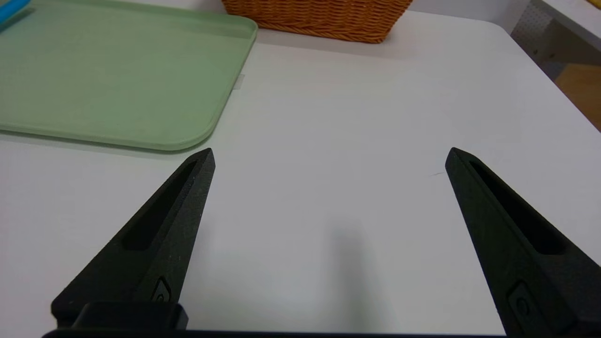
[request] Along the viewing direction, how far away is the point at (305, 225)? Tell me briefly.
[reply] It's about 22 centimetres away.
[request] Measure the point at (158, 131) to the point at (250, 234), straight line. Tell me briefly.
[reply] roughly 13 centimetres
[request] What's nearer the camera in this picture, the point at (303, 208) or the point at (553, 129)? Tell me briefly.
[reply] Should be the point at (303, 208).
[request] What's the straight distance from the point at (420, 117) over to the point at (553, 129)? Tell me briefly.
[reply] My estimate is 15 centimetres.
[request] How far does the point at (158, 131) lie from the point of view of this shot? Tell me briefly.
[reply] That's 26 centimetres.
